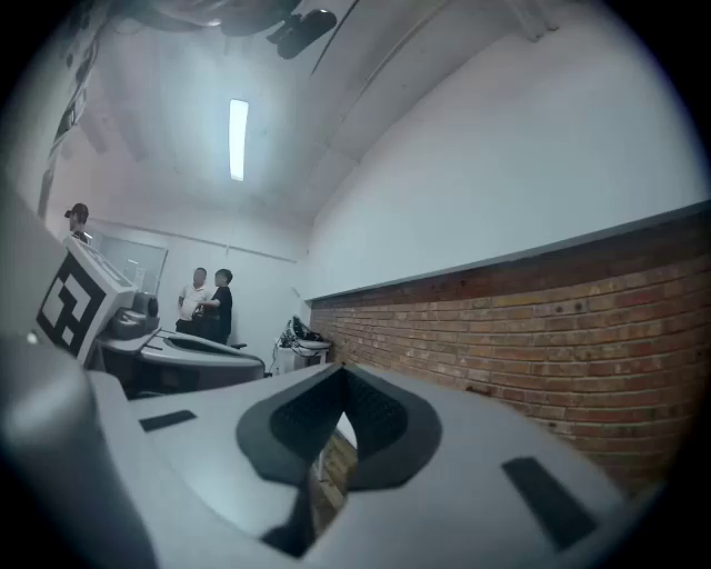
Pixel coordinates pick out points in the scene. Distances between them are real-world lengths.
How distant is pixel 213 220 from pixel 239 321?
178.1 centimetres

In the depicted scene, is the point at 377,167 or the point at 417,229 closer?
the point at 417,229

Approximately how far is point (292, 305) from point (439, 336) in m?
2.434

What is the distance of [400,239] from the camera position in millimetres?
1076

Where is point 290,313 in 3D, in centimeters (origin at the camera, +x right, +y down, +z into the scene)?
(-98.1, 50.7, 275.2)

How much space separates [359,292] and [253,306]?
6.015 ft

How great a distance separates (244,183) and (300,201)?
1.007 m

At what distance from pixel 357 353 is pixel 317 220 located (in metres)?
2.548

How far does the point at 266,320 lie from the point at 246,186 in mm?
2297

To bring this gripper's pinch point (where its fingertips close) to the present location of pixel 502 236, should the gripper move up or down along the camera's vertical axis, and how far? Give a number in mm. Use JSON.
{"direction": "up", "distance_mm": 249}

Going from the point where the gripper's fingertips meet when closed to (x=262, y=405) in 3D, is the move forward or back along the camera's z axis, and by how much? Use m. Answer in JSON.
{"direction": "back", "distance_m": 0.053}

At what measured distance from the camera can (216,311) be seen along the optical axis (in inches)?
70.82

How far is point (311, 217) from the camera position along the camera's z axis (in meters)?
3.210

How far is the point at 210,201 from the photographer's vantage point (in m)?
2.315

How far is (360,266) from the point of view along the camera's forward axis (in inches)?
57.47

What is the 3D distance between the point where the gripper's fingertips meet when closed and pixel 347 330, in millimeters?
1680

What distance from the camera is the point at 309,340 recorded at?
194.2 cm

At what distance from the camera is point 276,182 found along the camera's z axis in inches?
91.33

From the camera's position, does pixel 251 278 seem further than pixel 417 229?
Yes

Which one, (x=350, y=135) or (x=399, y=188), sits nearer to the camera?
(x=399, y=188)

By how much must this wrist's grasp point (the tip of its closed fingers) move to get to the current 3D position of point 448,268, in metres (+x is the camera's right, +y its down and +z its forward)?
(0.498, -0.130, 0.645)

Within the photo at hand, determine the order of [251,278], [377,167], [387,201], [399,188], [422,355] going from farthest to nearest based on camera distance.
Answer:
[251,278], [377,167], [387,201], [399,188], [422,355]

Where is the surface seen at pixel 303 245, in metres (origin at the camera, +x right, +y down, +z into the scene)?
(-0.847, -0.746, 3.103)

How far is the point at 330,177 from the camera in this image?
2186 millimetres

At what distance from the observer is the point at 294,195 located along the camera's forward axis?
8.517 ft

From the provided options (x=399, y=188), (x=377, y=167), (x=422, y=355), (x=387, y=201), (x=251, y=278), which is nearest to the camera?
(x=422, y=355)

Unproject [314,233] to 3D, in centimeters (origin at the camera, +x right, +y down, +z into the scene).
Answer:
(-62.0, -93.5, 302.3)
